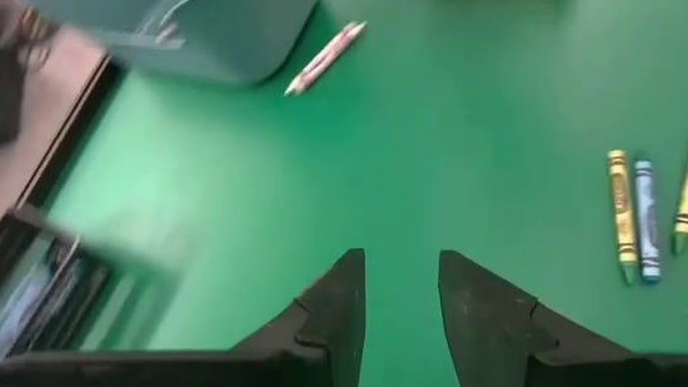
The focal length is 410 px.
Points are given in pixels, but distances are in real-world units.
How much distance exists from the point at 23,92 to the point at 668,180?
2.882 meters

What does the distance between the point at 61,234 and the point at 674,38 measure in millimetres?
508

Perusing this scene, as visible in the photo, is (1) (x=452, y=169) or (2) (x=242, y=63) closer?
(1) (x=452, y=169)

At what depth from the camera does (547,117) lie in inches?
11.65

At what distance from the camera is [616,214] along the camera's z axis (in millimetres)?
250

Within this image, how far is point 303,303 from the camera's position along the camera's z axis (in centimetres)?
7.4

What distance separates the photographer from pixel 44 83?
88.48 inches

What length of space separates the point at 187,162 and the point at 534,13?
34.8 cm

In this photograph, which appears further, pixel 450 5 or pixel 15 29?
pixel 15 29

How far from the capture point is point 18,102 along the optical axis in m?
2.226

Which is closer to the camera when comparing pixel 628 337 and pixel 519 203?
pixel 628 337

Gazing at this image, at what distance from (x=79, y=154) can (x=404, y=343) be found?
42.4 cm

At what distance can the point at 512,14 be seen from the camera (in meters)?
0.346

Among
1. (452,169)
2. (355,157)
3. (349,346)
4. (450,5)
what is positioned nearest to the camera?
(349,346)

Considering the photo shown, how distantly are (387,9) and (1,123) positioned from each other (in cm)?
239.9

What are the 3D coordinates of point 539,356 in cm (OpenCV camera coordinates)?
(2.8, 2.3, 5.5)

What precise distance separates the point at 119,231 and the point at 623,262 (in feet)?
1.381

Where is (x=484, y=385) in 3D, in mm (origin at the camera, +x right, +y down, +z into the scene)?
(26, 36, 74)

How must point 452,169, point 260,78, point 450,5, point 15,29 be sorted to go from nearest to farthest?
point 452,169 < point 450,5 < point 260,78 < point 15,29

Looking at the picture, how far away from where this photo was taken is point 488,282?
8.2cm

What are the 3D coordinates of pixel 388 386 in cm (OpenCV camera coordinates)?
(2.9, 12.4, 25.8)

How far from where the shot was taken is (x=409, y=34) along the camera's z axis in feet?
1.236

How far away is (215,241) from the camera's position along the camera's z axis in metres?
0.355
